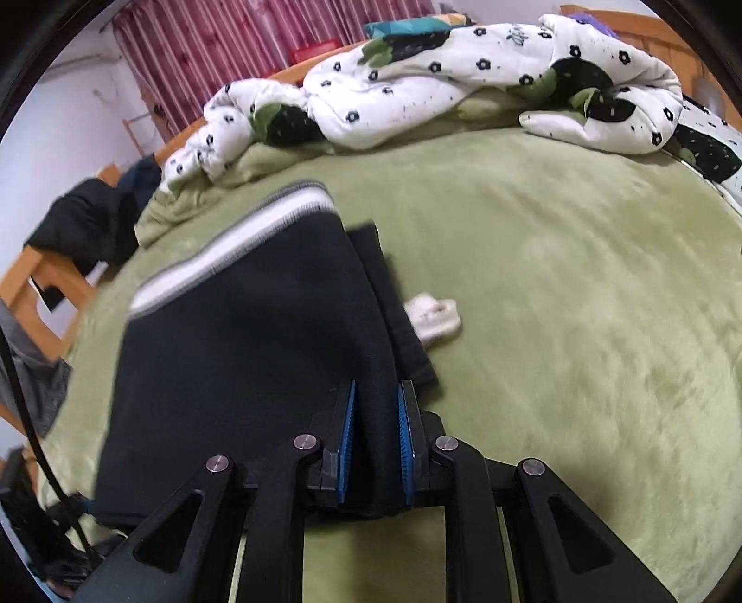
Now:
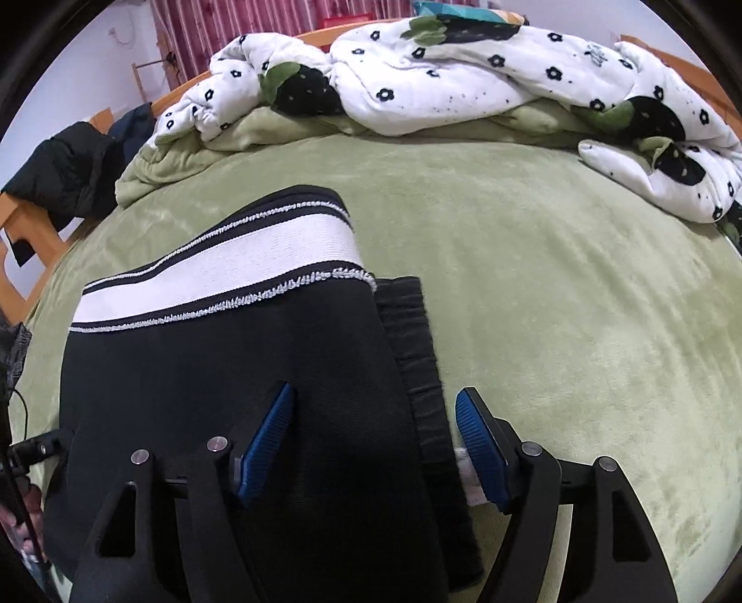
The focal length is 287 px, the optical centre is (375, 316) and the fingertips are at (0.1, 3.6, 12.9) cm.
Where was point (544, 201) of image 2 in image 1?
[484, 169]
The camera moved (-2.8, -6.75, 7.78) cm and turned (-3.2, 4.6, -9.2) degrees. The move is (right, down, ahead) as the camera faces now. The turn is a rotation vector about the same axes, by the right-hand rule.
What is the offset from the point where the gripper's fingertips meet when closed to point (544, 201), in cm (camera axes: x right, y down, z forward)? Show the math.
Same point in image 1: (484, 169)
Lens distortion: too large to triangulate
Depth by eye ≈ 24.2 cm
Right of the camera ≈ 17.5 cm
Down from the camera ≈ -11.8 cm
From the fingertips = (right, down, depth) - fingertips = (17.5, -11.8, 24.2) - (0.1, 3.6, 12.9) = (17.4, -15.4, 11.3) cm
Between the fingers? no
